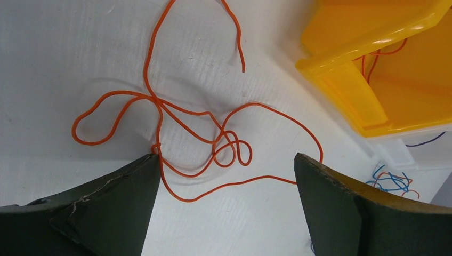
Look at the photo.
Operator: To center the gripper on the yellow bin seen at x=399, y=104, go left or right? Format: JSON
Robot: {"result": "right"}
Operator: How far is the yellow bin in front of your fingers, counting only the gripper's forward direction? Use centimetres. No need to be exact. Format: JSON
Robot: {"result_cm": 6}
